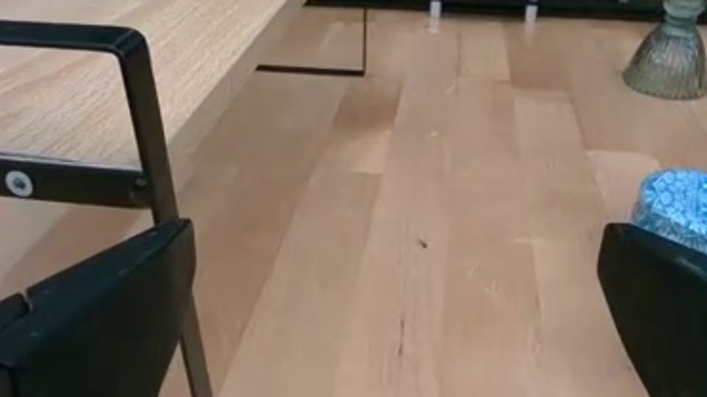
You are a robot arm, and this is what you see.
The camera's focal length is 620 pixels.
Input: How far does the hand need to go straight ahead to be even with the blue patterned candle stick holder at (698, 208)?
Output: 19.7 cm
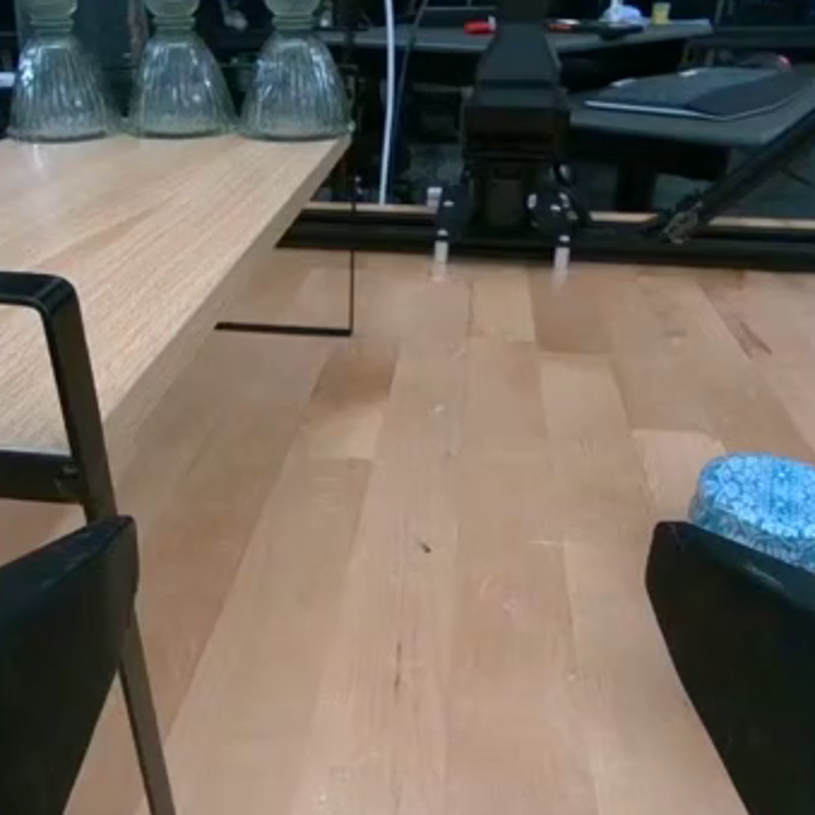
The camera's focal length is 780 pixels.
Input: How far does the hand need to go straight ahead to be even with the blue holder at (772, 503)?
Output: 19.7 cm
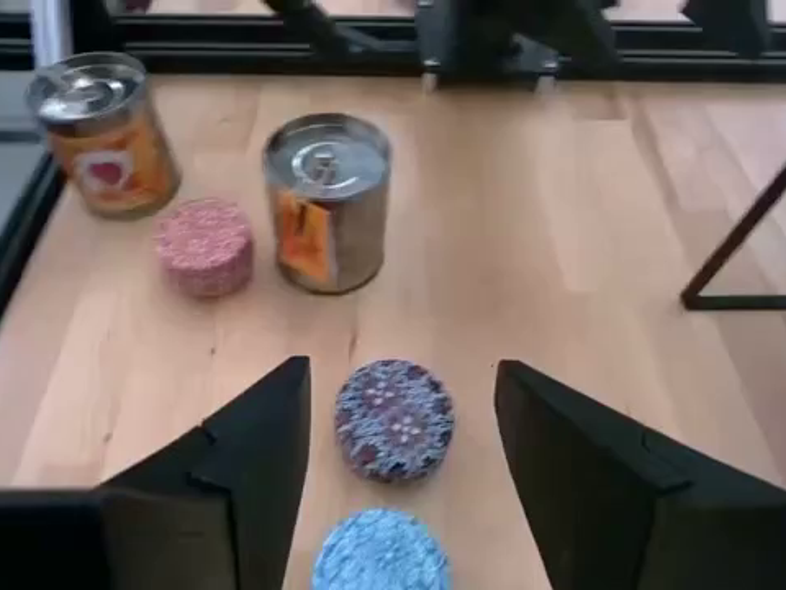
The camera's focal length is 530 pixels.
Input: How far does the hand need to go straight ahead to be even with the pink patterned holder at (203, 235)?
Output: 23.3 cm
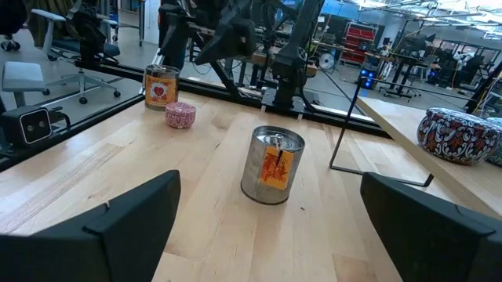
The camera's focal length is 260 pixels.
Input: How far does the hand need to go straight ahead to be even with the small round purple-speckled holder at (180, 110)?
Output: 40.3 cm
